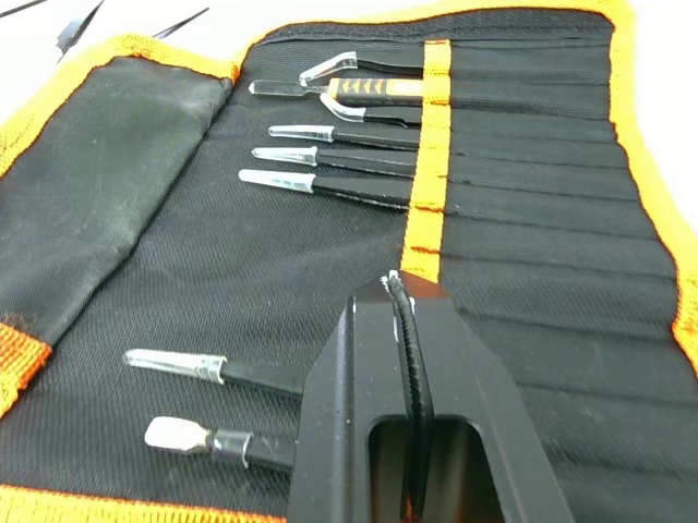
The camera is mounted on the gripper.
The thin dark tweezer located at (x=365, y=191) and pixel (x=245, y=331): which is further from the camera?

thin dark tweezer located at (x=365, y=191)

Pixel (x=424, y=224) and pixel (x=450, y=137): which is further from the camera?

pixel (x=450, y=137)

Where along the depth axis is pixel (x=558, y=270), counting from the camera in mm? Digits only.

109

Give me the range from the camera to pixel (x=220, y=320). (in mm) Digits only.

109

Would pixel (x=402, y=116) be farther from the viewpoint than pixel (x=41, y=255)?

yes

